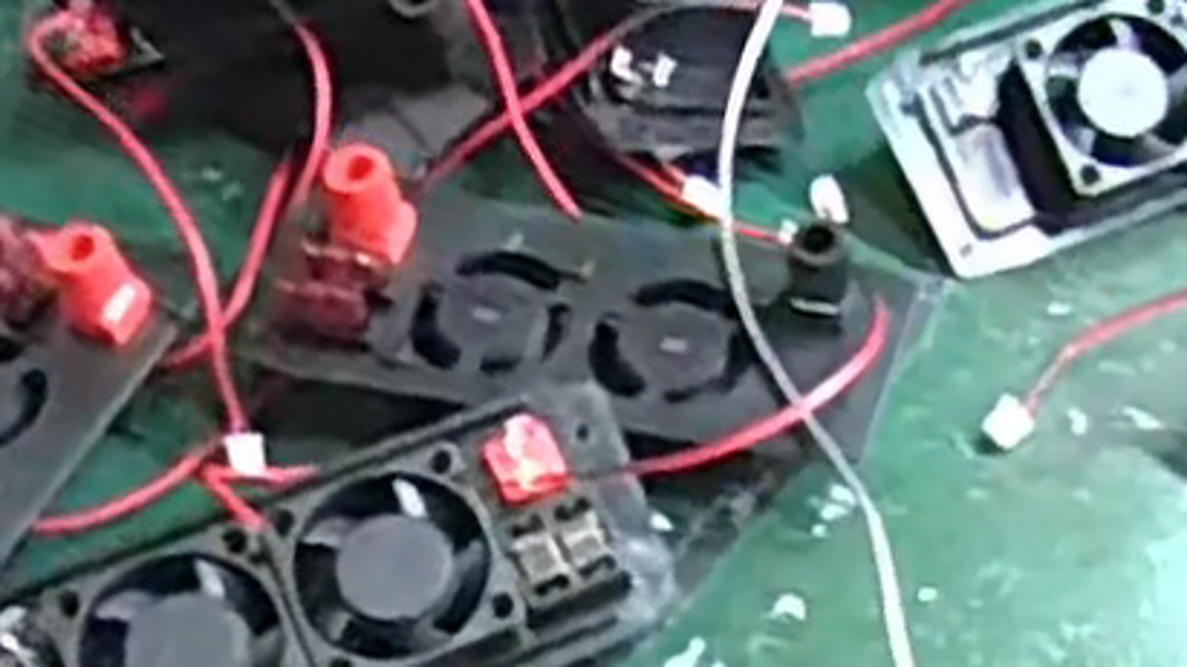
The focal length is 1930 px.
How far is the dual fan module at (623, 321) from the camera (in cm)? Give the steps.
Edge pixels: (259, 298), (906, 338)
Actual size ≈ 14.3 cm
Size in pixels = √((906 − 259)² + (338 − 298)²) = 648 px
Depth = focal length × actual size / size in pixels = 1930 × 14.3 / 648 = 42.6 cm
